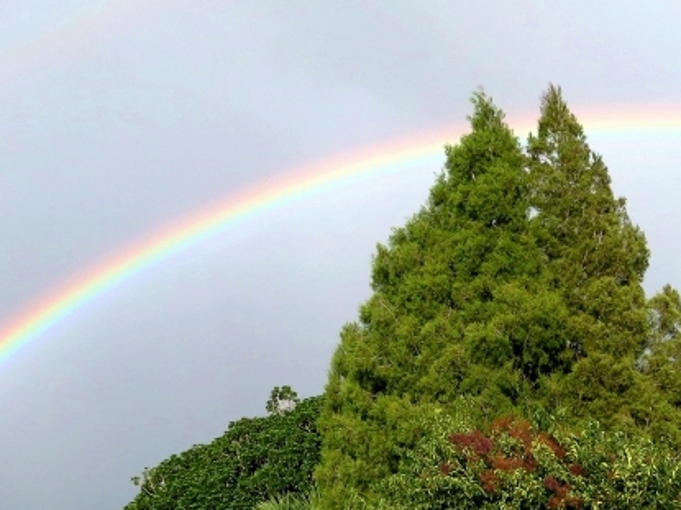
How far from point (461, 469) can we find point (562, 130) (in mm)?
5439

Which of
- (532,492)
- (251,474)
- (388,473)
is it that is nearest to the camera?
(532,492)

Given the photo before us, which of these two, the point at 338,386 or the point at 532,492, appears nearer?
the point at 532,492

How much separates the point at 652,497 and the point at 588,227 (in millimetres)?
4565

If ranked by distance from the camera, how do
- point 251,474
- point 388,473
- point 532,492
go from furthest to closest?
point 251,474 > point 388,473 > point 532,492

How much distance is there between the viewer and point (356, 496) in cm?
966

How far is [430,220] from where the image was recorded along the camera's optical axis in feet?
37.2

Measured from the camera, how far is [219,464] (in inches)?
493

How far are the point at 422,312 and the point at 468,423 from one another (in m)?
2.28

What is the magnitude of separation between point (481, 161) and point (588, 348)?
2.37m

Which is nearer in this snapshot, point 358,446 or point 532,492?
point 532,492

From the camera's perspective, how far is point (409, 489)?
7.64m

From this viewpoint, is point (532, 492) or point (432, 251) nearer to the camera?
point (532, 492)

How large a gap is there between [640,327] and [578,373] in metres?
1.04

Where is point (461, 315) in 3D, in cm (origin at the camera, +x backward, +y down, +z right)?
(-1048, 64, 126)

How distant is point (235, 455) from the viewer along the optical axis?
12565 mm

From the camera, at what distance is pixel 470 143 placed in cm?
1130

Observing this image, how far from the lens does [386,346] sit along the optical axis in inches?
420

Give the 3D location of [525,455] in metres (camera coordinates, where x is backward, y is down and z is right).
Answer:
(-7.38, 1.48, 1.37)

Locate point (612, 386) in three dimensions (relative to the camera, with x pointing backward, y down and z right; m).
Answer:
(-10.38, 1.37, 2.82)

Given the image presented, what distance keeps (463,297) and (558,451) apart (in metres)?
3.27

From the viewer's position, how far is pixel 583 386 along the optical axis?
10.2 meters

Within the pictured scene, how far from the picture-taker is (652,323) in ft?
36.0
